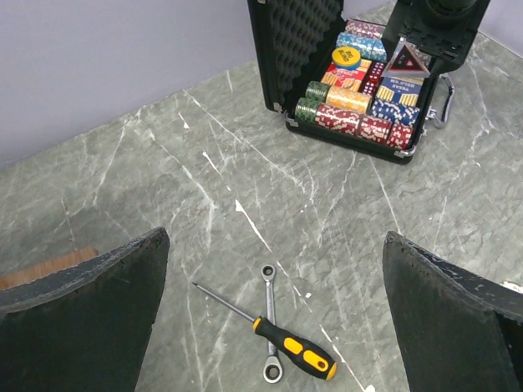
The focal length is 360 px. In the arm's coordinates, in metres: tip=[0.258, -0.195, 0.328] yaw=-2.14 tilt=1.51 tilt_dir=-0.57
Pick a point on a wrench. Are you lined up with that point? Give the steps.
Wrench: pixel (271, 367)
Going straight down, the gripper lands at: (292, 371)
Offset right in the picture: about -0.024 m
Offset up in the picture: about 0.004 m
Picture right, in the arm's axes = (cos(yaw), sin(yaw)) = (cos(-2.14), sin(-2.14)) = (-0.539, -0.842)
Picture up, in the arm's axes = (-sin(yaw), cos(yaw)) = (0.842, -0.539)
Move = offset right * picture right + offset up * picture up = -0.024 * (-0.539, -0.842) + 0.004 * (0.842, -0.539) = (0.016, 0.018) m
New position = tip + move = (0.258, -0.195) + (0.016, 0.018) = (0.274, -0.177) m
Distance to move = sqrt(0.016^2 + 0.018^2) = 0.024 m
Lined up (within 0.02 m)? 0.024 >= 0.02, so no
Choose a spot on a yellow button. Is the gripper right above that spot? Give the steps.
Yellow button: pixel (291, 344)
Going straight down, the gripper lands at: (292, 371)
Offset right in the picture: about -0.001 m
Offset up in the picture: about 0.023 m
Picture right, in the arm's axes = (cos(yaw), sin(yaw)) = (cos(-2.14), sin(-2.14)) = (-0.539, -0.842)
Picture up, in the arm's axes = (-sin(yaw), cos(yaw)) = (0.842, -0.539)
Move = offset right * picture right + offset up * picture up = -0.001 * (-0.539, -0.842) + 0.023 * (0.842, -0.539) = (0.020, -0.012) m
New position = tip + move = (0.258, -0.195) + (0.020, -0.012) = (0.278, -0.207) m
Distance to move = sqrt(0.020^2 + (-0.012)^2) = 0.023 m
Lined up (within 0.02 m)? 0.023 >= 0.02, so no
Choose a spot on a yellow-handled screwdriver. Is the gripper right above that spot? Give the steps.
Yellow-handled screwdriver: pixel (312, 359)
Going straight down, the gripper lands at: (292, 371)
Offset right in the picture: about 0.020 m
Offset up in the picture: about 0.007 m
Picture right, in the arm's axes = (cos(yaw), sin(yaw)) = (cos(-2.14), sin(-2.14)) = (-0.539, -0.842)
Picture up, in the arm's axes = (-sin(yaw), cos(yaw)) = (0.842, -0.539)
Move = offset right * picture right + offset up * picture up = 0.020 * (-0.539, -0.842) + 0.007 * (0.842, -0.539) = (-0.005, -0.021) m
New position = tip + move = (0.258, -0.195) + (-0.005, -0.021) = (0.253, -0.216) m
Distance to move = sqrt((-0.005)^2 + (-0.021)^2) = 0.022 m
Lined up (within 0.02 m)? 0.022 >= 0.02, so no
